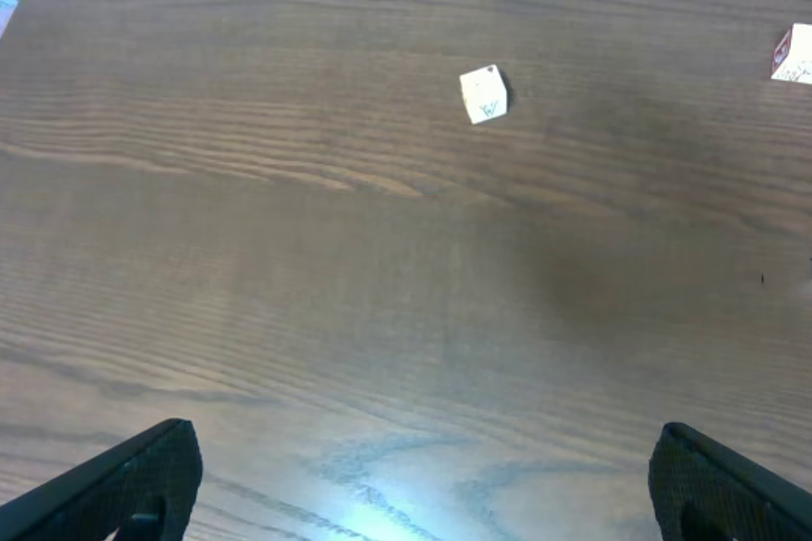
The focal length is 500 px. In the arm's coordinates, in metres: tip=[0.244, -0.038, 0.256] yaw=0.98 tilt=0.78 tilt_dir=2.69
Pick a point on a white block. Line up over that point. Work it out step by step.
White block: pixel (806, 47)
Going straight down, the gripper lands at: (468, 437)
Offset right in the image: about 0.256 m
Offset up in the image: about 0.275 m
Image right, in the arm's axes = (cos(yaw), sin(yaw)) = (cos(0.98), sin(0.98)) = (0.557, 0.830)
Image up, in the arm's axes = (-sin(yaw), cos(yaw)) = (-0.830, 0.557)
Move = offset right * image right + offset up * image up = 0.256 * (0.557, 0.830) + 0.275 * (-0.830, 0.557) = (-0.086, 0.366) m
New position = tip + move = (0.244, -0.038) + (-0.086, 0.366) = (0.158, 0.328) m
Length of the move = sqrt((-0.086)^2 + 0.366^2) = 0.376 m
Already lined up (within 0.02 m)? 0.376 >= 0.02, so no
